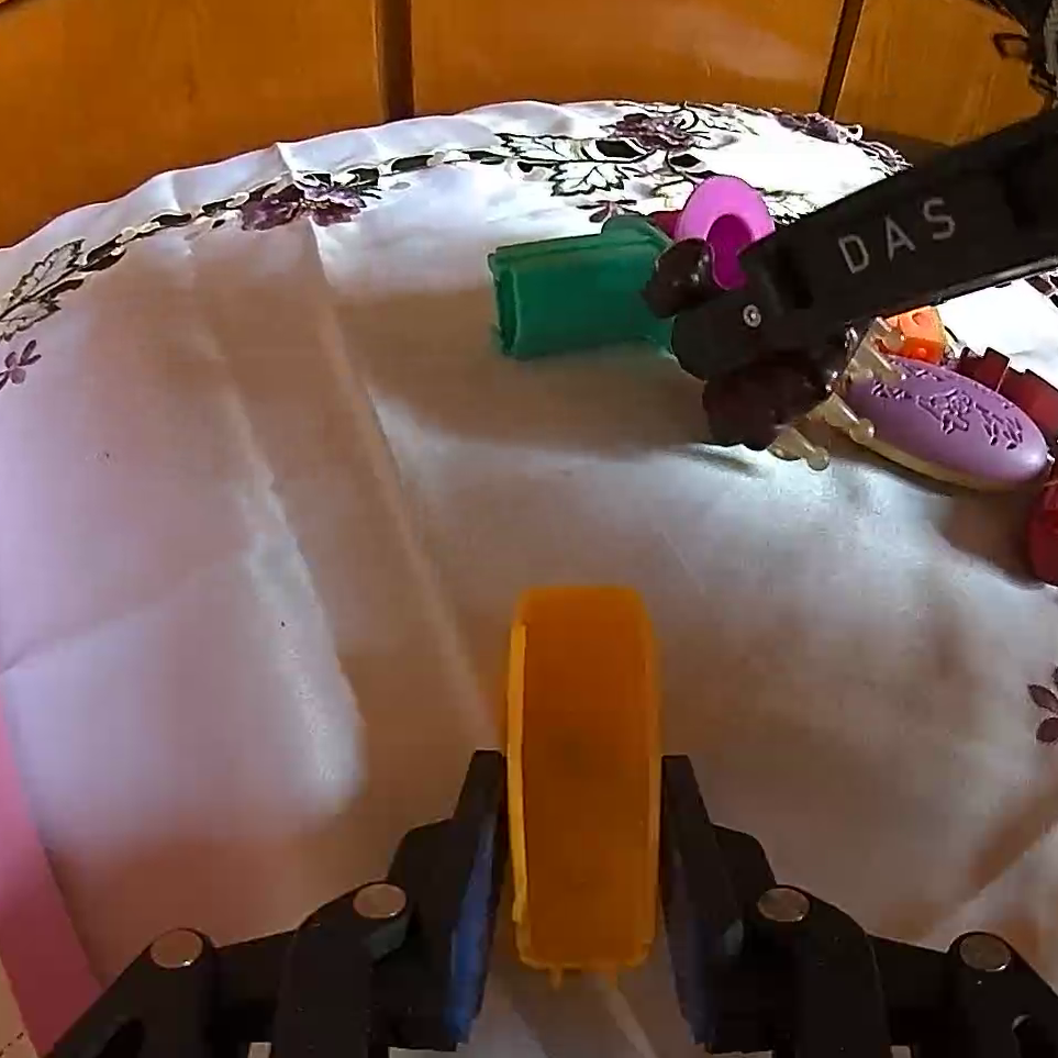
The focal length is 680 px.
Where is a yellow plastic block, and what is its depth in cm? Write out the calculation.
Location: (583, 680)
Edges: (509, 782), (658, 782)
Span in the image = 658 - 509 = 149 px
Actual span ≈ 2.3 cm
Distance from the camera = focal length · actual span / span in the image = 680 · 2.3 / 149 = 10.5 cm
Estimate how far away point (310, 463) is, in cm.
16.7
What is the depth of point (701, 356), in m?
0.165
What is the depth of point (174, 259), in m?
0.225
